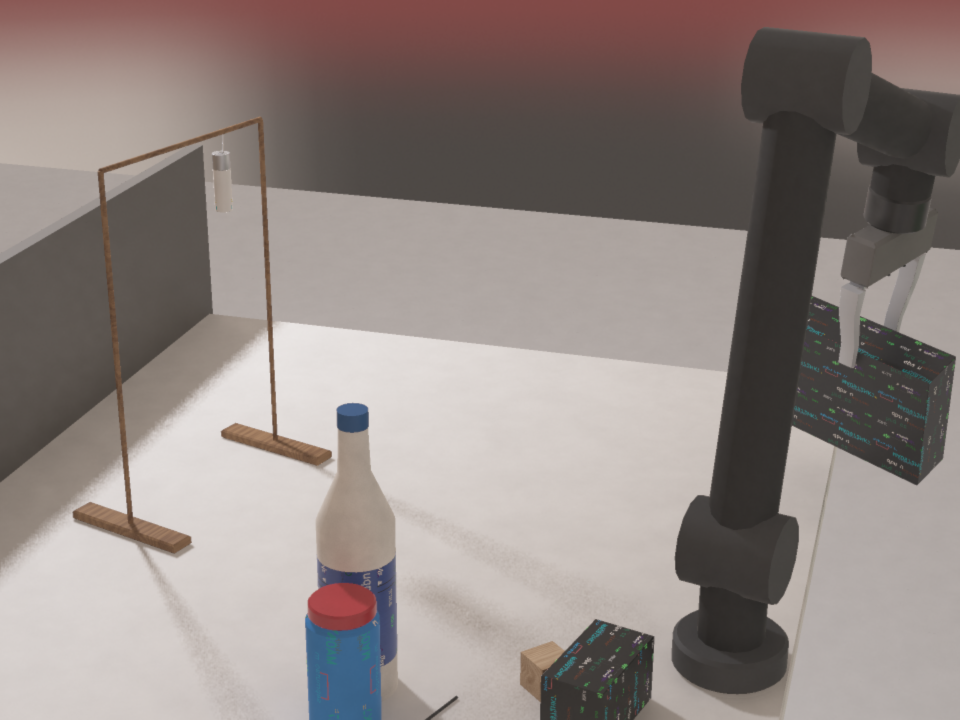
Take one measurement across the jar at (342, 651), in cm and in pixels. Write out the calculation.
Actual size ≈ 6.7 cm
Edges: (306, 652), (379, 651)
Size in pixels = √((379 − 306)² + (652 − 651)²) = 73 px
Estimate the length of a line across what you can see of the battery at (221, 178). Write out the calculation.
Actual size ≈ 7.2 cm
Edges: (220, 151), (223, 211)
Size in pixels = √((223 − 220)² + (211 − 151)²) = 60 px
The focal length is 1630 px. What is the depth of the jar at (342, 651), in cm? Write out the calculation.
Depth = focal length × actual size ÷ size in pixels = 1630 × 6.7 ÷ 73 = 149.6 cm
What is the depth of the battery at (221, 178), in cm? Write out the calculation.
Depth = focal length × actual size ÷ size in pixels = 1630 × 7.2 ÷ 60 = 195.6 cm
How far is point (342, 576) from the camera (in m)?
1.538
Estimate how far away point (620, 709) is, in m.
1.535
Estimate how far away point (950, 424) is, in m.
4.422
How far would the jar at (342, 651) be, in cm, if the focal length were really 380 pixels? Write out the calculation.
Depth = focal length × actual size ÷ size in pixels = 380 × 6.7 ÷ 73 = 34.9 cm
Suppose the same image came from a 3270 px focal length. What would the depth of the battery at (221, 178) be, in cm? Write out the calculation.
Depth = focal length × actual size ÷ size in pixels = 3270 × 7.2 ÷ 60 = 392.4 cm
